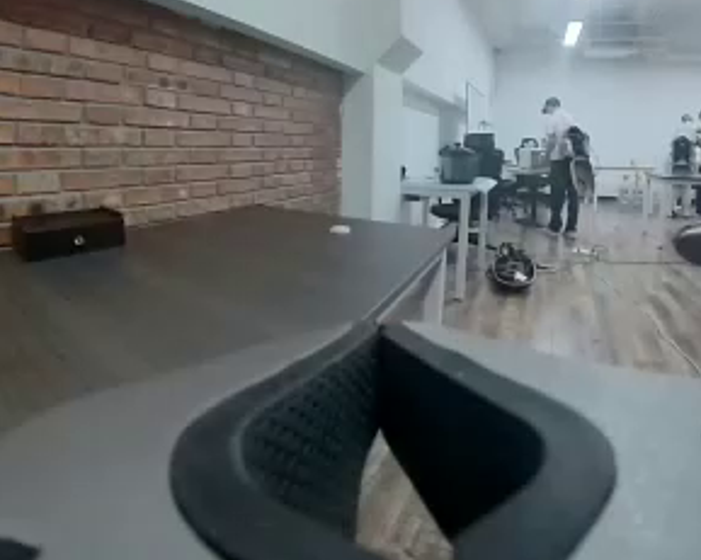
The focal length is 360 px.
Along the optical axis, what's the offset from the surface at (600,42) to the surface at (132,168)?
-2.87 m
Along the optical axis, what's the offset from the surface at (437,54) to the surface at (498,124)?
2.19 m
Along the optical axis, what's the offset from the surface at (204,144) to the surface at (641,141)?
2.96 m
